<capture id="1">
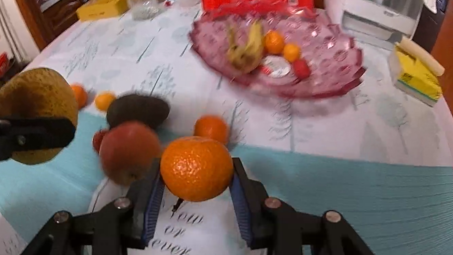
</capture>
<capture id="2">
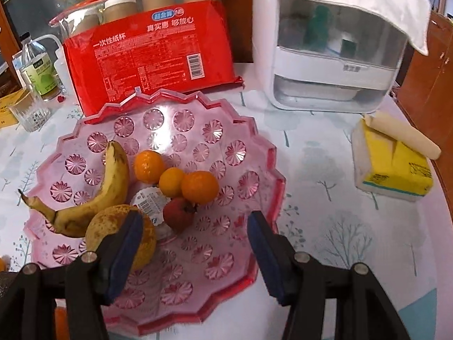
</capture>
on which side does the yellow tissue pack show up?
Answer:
Right
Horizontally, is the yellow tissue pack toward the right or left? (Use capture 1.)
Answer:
Left
